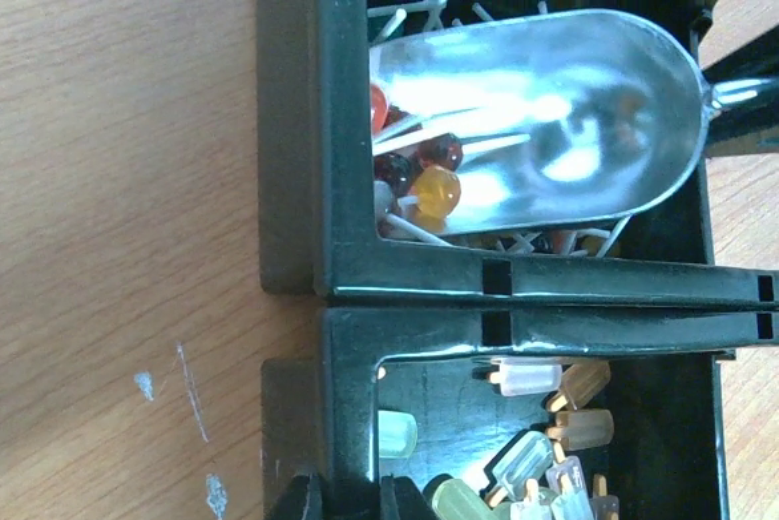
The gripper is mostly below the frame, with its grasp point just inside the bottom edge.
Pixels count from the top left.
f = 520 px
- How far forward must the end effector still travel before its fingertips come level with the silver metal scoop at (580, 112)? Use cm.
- 9.2 cm
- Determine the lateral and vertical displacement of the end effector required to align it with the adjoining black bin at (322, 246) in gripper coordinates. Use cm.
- left by 0.5 cm, up by 4.5 cm
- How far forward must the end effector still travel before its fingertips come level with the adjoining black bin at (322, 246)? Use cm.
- 1.5 cm
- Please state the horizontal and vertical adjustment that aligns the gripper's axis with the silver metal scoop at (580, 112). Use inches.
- right by 2.6 in, up by 2.5 in
